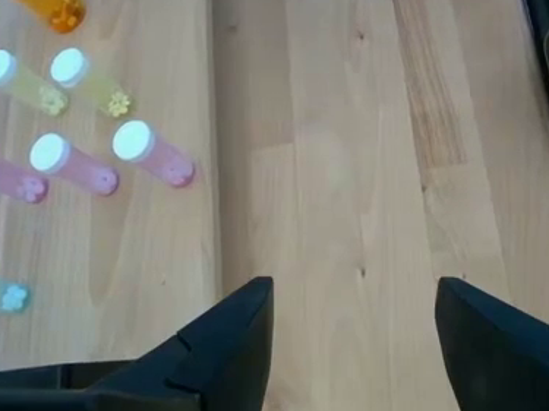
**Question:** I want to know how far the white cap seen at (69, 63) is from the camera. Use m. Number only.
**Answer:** 0.330

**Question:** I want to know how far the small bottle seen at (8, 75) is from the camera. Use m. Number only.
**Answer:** 0.346

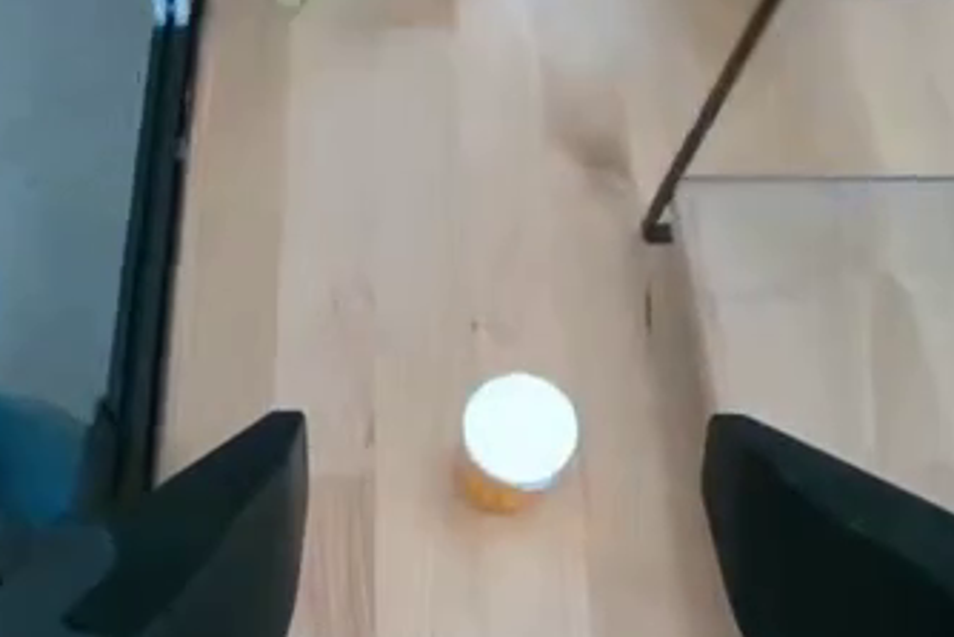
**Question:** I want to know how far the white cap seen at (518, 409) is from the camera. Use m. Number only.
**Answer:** 0.371

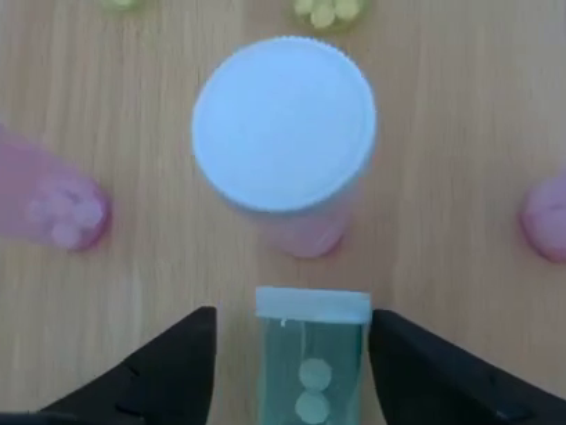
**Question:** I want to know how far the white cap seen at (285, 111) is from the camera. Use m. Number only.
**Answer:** 0.063

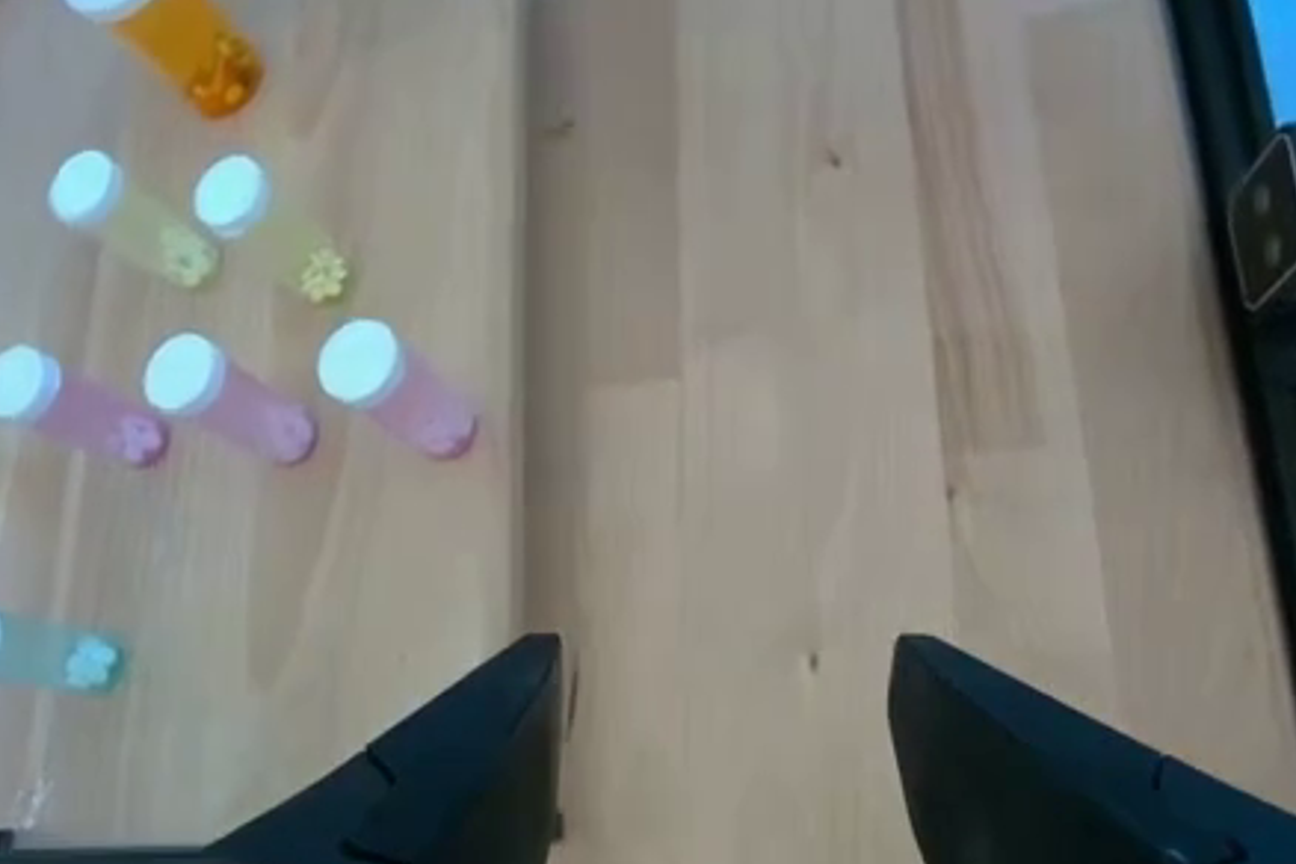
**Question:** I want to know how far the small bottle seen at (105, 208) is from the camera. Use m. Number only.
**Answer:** 0.341

